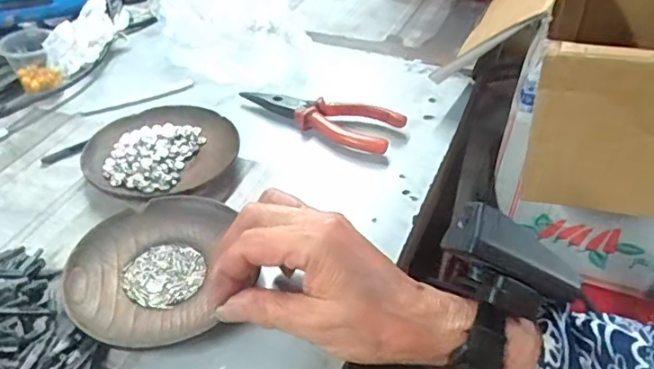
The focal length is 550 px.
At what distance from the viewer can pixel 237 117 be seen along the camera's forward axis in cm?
50.5

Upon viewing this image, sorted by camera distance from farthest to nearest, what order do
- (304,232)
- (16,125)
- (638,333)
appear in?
(16,125)
(638,333)
(304,232)

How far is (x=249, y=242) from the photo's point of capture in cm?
27.3

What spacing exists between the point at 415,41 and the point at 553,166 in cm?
26.8

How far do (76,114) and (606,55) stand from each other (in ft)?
1.397

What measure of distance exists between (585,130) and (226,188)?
25.9 centimetres

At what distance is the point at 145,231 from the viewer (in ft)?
1.173

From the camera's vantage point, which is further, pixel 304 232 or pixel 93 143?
pixel 93 143

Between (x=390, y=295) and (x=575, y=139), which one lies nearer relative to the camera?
(x=390, y=295)

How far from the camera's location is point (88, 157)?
0.407m

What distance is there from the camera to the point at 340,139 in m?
0.445

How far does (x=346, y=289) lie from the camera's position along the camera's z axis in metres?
0.261

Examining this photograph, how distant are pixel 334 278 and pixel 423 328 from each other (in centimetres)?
5.1

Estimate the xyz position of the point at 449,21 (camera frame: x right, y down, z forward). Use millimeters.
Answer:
(143, -192, 650)

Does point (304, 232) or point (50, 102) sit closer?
point (304, 232)

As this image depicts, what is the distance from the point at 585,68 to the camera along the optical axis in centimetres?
37.4

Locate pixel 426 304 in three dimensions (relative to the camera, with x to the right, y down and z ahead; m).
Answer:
(0.050, 0.060, 0.277)

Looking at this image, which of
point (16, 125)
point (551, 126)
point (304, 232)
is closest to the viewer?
point (304, 232)

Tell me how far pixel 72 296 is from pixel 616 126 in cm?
36.6

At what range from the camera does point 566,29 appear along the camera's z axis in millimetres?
629

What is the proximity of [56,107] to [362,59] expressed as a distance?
0.299 meters

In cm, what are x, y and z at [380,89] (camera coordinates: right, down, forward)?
(5.6, -9.9, 57.7)

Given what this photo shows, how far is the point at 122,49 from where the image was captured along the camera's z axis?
22.85 inches
